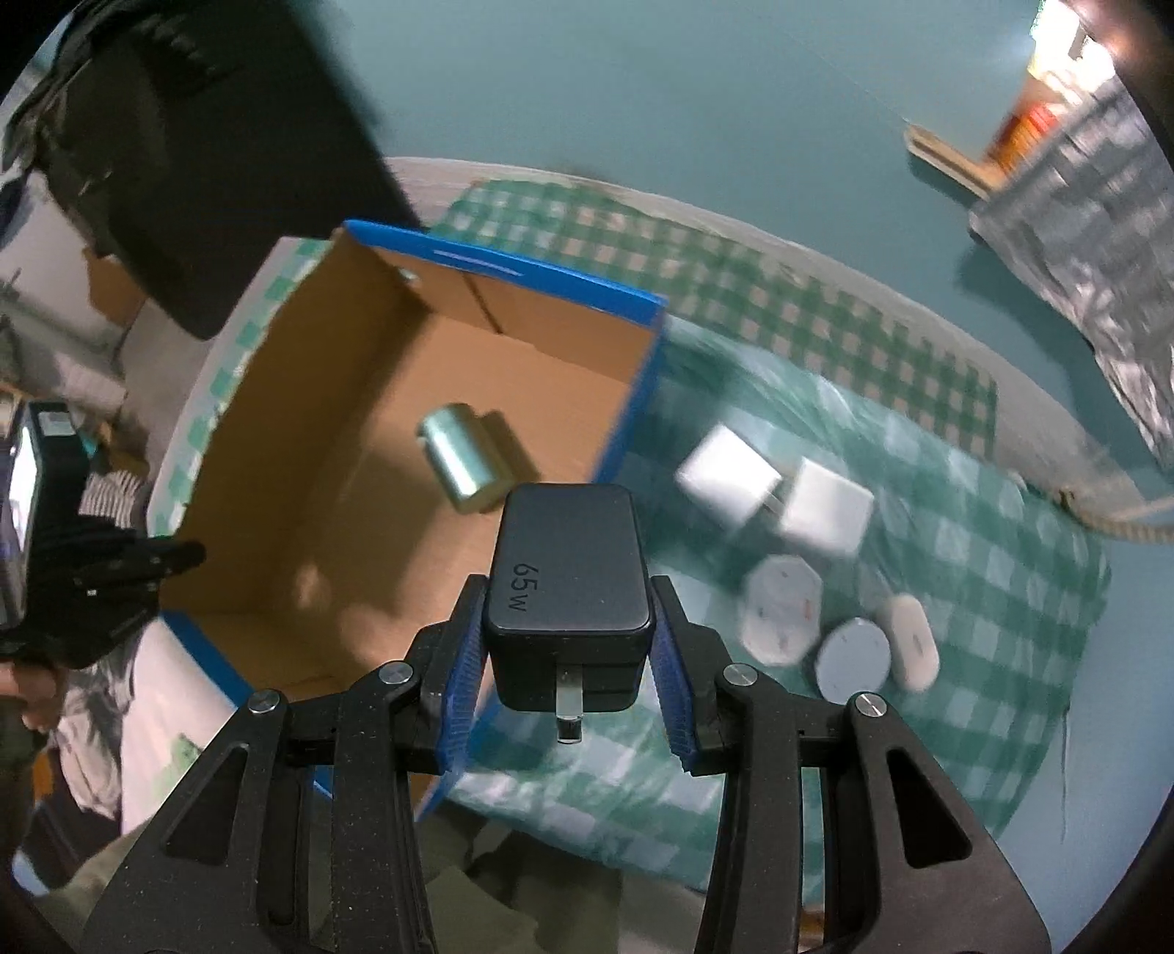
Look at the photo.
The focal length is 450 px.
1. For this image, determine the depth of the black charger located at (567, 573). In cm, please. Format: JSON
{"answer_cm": 10.3}
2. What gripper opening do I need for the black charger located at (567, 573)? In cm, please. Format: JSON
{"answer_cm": 3.7}
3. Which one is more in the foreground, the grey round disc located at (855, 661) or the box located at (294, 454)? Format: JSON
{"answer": "grey round disc"}
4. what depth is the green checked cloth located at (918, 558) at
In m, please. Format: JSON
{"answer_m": 0.252}
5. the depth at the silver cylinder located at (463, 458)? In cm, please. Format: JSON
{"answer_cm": 26.7}
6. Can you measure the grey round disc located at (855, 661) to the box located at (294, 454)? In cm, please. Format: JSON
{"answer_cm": 41.1}
